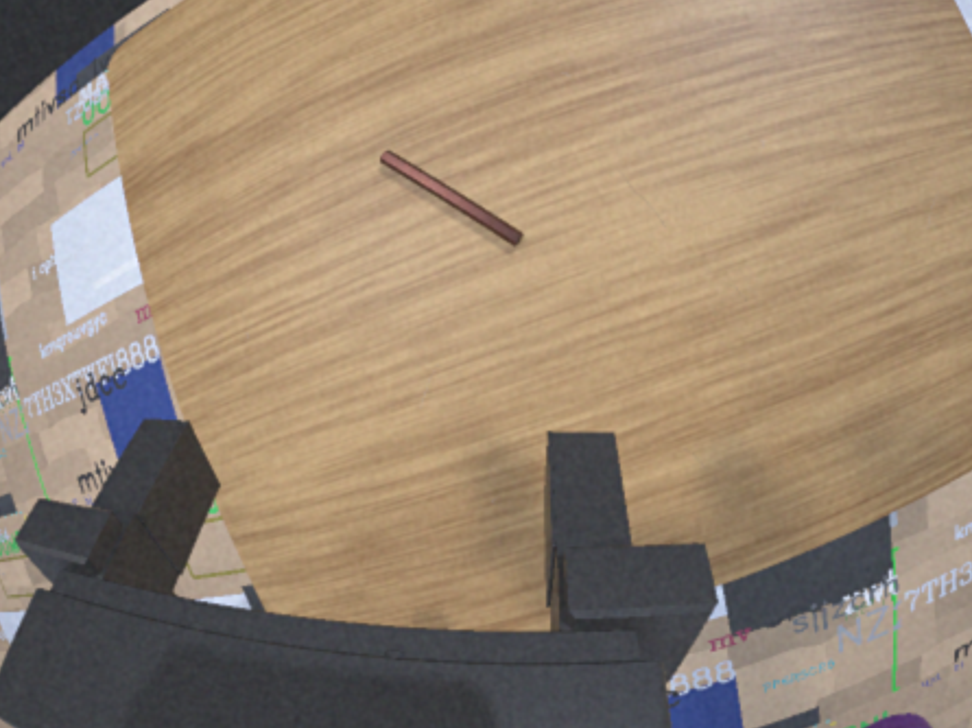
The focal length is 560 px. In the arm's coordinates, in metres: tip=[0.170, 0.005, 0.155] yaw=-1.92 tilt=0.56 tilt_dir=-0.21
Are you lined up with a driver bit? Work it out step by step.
Driver bit: at (453, 197)
Going straight down, the gripper lands at: (469, 383)
Offset right in the picture ≈ -0.007 m
Offset up in the picture ≈ 0.084 m
Picture right, in the arm's axes = (cos(yaw), sin(yaw)) = (cos(-1.92), sin(-1.92)) = (-0.342, -0.940)
Picture up, in the arm's axes = (-sin(yaw), cos(yaw)) = (0.940, -0.342)
Move = offset right × picture right + offset up × picture up = -0.007 × (-0.342, -0.940) + 0.084 × (0.940, -0.342) = (0.081, -0.022) m
Goal = tip + move = (0.170, 0.005) + (0.081, -0.022) = (0.251, -0.017) m
Distance to move = √(0.081² + (-0.022)²) = 0.084 m
Lined up (within 0.02 m)? 0.084 ≥ 0.02, so no
